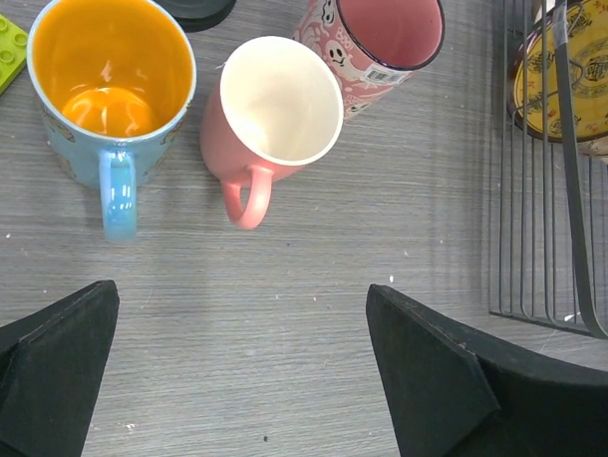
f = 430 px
If depth is the z coordinate along the optical axis, pointing away from the lens, is the depth of the blue handle lower than that of the pink mug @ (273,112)?
yes
Which side edge of the image does the pink mug manage to be nearer to than the blue handle, left or right?
right
A cursor meant for the pink mug was placed on the blue handle by mistake. Which direction, as seen in this photo, corrects it: left or right?
right
